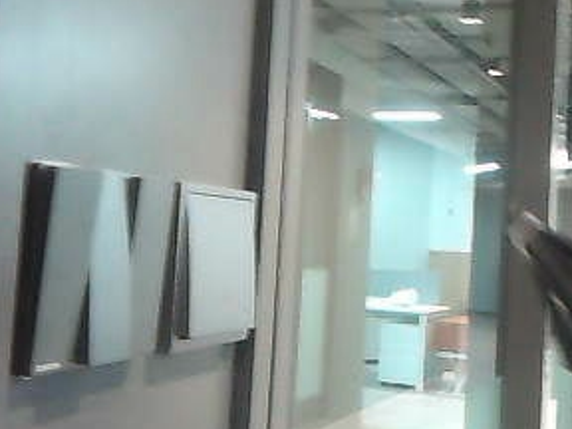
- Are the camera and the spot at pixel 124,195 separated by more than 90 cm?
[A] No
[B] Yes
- [A]
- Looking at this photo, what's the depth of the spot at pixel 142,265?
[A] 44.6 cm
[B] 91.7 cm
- [A]
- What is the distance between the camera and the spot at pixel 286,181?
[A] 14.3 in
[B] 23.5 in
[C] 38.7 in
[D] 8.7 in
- [B]
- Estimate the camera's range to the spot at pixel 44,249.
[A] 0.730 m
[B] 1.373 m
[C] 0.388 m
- [C]
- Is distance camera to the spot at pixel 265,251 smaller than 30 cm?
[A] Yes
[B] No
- [B]
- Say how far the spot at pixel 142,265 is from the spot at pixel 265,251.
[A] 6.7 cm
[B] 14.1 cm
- [B]
